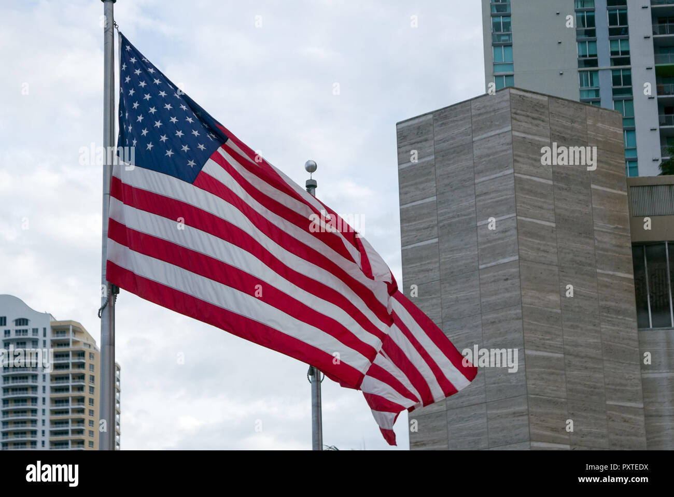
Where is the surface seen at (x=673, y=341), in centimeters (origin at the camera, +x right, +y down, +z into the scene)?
(951, 264, 2859)

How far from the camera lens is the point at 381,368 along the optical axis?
39.8ft

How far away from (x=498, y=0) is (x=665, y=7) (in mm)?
13315

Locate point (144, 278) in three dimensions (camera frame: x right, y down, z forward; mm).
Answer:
(-1899, 291, 9977)

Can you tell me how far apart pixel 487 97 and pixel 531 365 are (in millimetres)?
7522

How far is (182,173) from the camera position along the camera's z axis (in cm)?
1053

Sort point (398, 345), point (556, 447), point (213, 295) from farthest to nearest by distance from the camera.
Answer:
point (556, 447) > point (398, 345) > point (213, 295)

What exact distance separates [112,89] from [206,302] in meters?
2.41

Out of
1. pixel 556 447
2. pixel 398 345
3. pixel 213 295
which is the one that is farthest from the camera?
pixel 556 447

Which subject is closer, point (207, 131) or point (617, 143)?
point (207, 131)

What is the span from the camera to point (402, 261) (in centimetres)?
2848

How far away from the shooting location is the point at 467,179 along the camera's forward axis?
27.7 metres

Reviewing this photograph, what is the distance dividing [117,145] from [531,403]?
17184 millimetres

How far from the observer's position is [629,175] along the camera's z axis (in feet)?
246

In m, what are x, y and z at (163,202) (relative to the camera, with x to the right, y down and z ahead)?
(-1.78, -0.47, 10.34)

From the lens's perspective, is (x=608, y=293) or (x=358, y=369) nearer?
(x=358, y=369)

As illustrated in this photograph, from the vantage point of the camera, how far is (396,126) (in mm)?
29531

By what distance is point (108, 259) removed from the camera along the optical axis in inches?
392

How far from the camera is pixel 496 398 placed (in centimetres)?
2578

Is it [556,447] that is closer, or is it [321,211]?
[321,211]

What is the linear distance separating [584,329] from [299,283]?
17746 millimetres

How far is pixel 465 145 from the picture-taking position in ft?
91.7

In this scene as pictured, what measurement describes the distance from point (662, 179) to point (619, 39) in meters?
52.9
